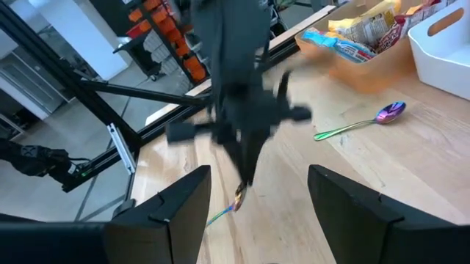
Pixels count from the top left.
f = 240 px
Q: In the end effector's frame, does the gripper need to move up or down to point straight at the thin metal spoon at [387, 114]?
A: You'd move down.
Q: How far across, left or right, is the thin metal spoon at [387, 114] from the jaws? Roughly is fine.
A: Approximately 21 cm right.
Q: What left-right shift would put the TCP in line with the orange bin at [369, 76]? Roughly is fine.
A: About 21 cm right.
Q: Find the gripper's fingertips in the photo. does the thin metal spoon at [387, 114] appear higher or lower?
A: The thin metal spoon at [387, 114] is higher in the photo.
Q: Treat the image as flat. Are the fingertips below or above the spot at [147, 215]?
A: In the image, the fingertips are above the spot at [147, 215].
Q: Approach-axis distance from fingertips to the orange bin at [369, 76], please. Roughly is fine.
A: Something like 29 cm.
